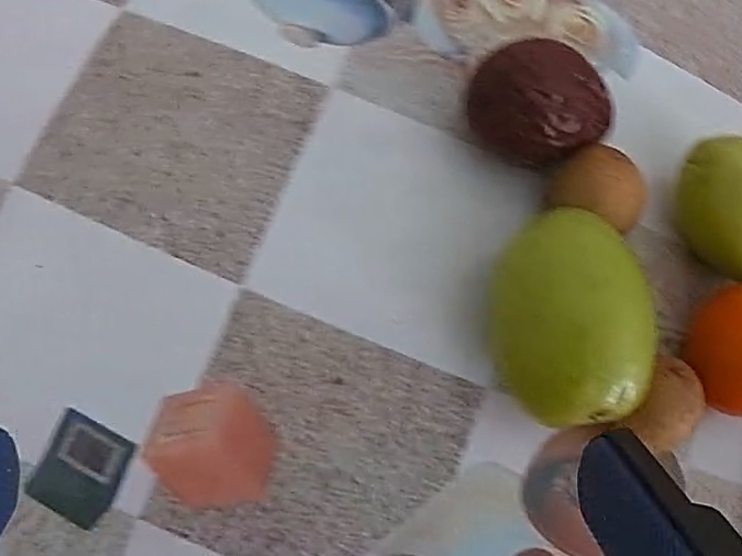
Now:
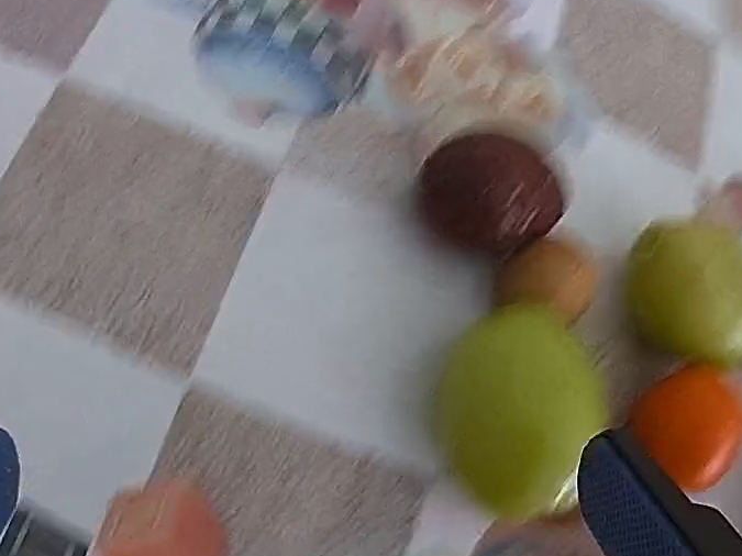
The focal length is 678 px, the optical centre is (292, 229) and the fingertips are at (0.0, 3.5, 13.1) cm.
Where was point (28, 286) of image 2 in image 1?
[83, 201]
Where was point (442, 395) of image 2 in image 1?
[493, 305]
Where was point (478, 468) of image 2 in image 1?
[530, 379]
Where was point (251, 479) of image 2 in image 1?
[301, 385]
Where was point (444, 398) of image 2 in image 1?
[495, 308]
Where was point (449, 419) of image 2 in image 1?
[500, 329]
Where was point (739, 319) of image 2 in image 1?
out of view
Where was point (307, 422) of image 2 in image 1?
[358, 329]
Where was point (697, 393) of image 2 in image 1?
out of view
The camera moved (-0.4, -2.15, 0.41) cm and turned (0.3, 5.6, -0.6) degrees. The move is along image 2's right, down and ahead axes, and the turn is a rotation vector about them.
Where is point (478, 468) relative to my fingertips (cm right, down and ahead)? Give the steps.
In image 1: (530, 379)
Lens distortion: too large to triangulate
Estimated depth ≈ 13.9 cm
Right of the camera ≈ 4.1 cm
Down from the camera ≈ 5.3 cm
From the fingertips = (right, down, depth) - fingertips = (4.1, 5.3, 13.9) - (0.0, 3.5, 13.1) = (4.1, 1.8, 0.8) cm
Is that point where the fingertips would close? no
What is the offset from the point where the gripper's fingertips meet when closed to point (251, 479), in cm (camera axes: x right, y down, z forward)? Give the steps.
In image 1: (301, 385)
Lens distortion: too large to triangulate
Estimated depth ≈ 15.4 cm
Right of the camera ≈ -1.0 cm
Down from the camera ≈ 6.0 cm
From the fingertips = (right, down, depth) - fingertips = (-1.0, 6.0, 15.4) - (0.0, 3.5, 13.1) = (-1.0, 2.5, 2.3) cm
Is that point where the fingertips would close? no
